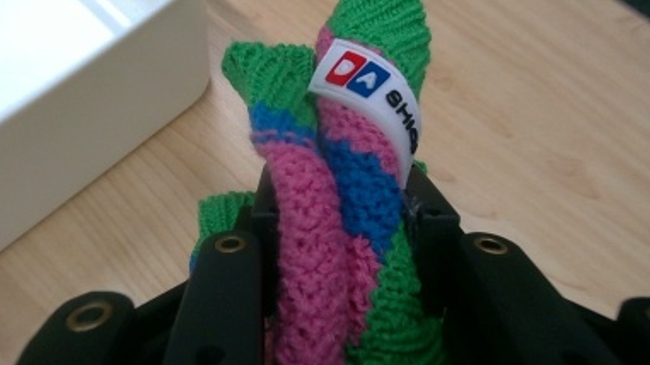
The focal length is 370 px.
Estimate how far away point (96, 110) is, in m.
0.157
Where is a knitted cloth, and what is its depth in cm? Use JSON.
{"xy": [321, 278], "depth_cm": 6.9}
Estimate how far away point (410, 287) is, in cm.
7.3
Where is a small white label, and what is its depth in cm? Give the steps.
Location: (355, 79)
Edge pixels: (328, 53), (416, 146)
Apparent span = √((416 - 328)² + (146 - 53)²) = 128 px
Real span ≈ 3.0 cm
Distance from the camera = focal length × real span / apparent span = 370 × 3.0 / 128 = 8.7 cm
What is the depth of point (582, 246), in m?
0.230
